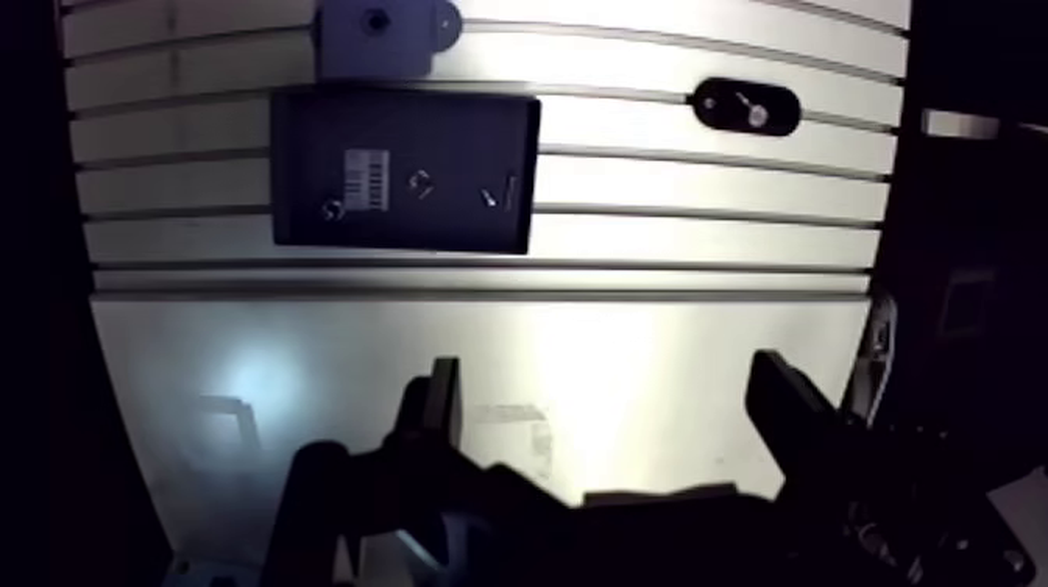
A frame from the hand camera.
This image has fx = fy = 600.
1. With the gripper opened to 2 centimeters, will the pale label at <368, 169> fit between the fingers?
No.
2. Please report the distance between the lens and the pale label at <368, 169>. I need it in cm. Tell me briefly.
From the viewpoint of this photo, the pale label at <368, 169> is 46.8 centimeters away.
